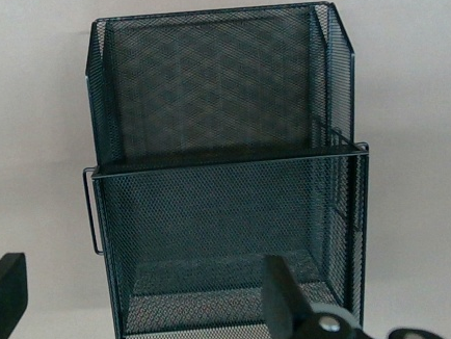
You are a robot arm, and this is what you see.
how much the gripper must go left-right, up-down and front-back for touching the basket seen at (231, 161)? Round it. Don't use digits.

Right: six centimetres / up: zero centimetres / forward: nineteen centimetres.

